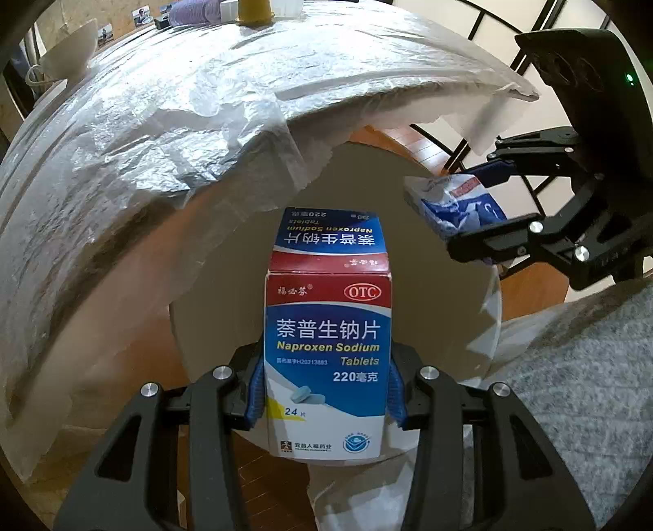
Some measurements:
(1) For this image, determine the depth of the spot at (140, 407).
Solution: 2 inches
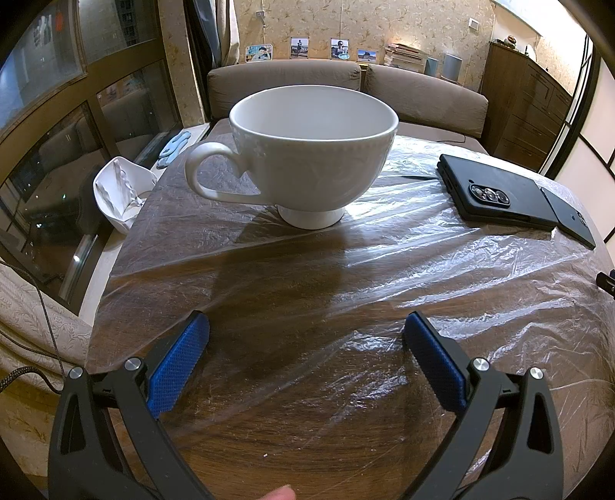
(2) For this image, determine the depth of the spot at (124, 206).
Solution: 31 inches
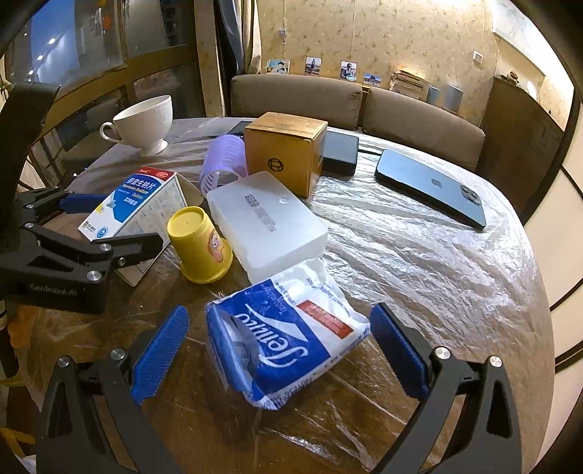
(3) For this image, determine the depth of the spot at (109, 348).
Solution: 4 inches
